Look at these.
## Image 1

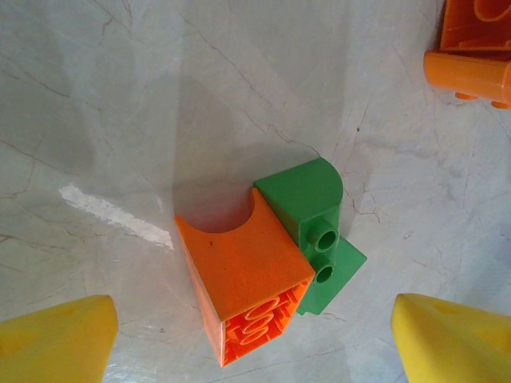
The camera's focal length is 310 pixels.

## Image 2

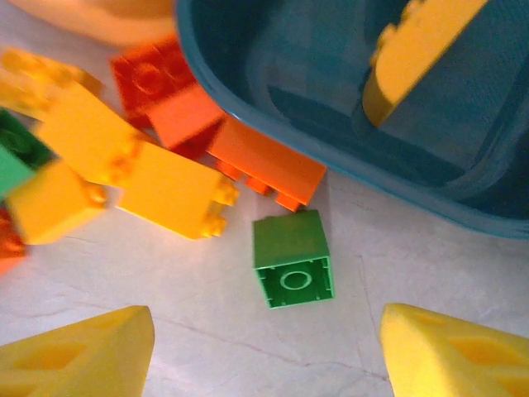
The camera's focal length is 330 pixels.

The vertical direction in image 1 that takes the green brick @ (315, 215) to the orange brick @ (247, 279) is down.
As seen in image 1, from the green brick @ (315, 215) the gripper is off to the left.
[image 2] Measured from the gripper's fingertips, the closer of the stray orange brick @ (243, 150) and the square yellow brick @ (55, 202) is the stray orange brick.
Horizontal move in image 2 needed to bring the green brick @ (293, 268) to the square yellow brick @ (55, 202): left.
